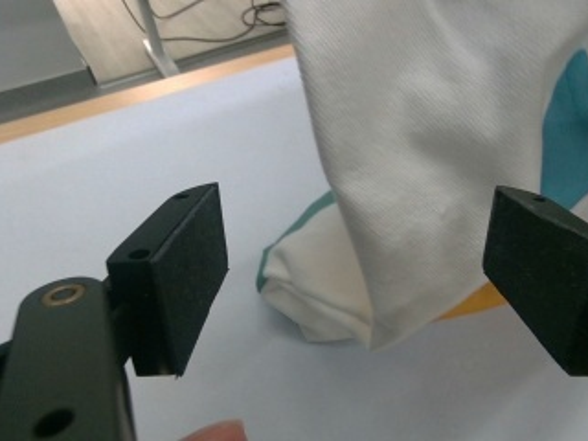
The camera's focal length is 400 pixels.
**Question:** What's the range from the camera to the surface at (164, 335) (cm)?
**Answer:** 8 cm.

**Question:** What's the range from the camera to the surface at (208, 32) (cm)?
**Answer:** 191 cm.

**Question:** What's the range from the camera to the surface at (419, 333) (cm)?
**Answer:** 24 cm.

